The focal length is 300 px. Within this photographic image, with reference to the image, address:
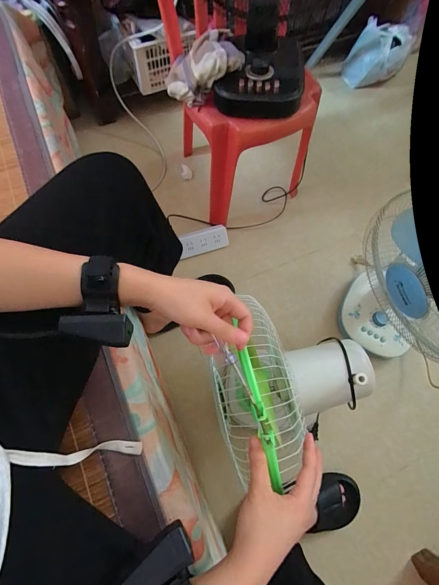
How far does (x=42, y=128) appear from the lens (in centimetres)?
58.5

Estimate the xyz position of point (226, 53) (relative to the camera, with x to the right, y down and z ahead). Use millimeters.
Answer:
(14, -500, 630)

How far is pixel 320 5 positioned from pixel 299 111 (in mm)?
692

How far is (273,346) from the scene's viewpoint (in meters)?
0.481

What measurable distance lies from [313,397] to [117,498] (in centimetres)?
30.2

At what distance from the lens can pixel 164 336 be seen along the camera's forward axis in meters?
0.804

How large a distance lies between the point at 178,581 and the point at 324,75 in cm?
159.6

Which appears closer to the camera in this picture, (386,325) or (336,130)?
(386,325)

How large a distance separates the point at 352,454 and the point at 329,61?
4.815 feet

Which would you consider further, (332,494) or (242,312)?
(332,494)

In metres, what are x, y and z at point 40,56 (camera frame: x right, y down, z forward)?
(-0.481, -0.633, 0.811)

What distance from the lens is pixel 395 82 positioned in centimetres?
122.8

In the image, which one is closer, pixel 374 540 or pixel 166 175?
pixel 374 540

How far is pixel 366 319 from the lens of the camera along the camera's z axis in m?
0.812

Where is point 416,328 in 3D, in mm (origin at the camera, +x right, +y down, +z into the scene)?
(427, 77, 654)

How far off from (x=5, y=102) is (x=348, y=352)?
797mm

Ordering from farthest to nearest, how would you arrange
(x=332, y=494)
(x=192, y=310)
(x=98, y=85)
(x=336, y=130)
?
(x=336, y=130) > (x=98, y=85) > (x=332, y=494) > (x=192, y=310)

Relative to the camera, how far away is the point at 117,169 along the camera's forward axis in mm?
421

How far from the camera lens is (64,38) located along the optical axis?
0.774 metres

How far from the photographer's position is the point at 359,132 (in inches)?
43.80

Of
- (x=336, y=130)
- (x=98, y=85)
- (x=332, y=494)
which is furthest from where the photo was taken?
(x=336, y=130)

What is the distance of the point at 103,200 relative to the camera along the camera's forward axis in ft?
1.464

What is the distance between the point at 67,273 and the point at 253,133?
1.800 ft
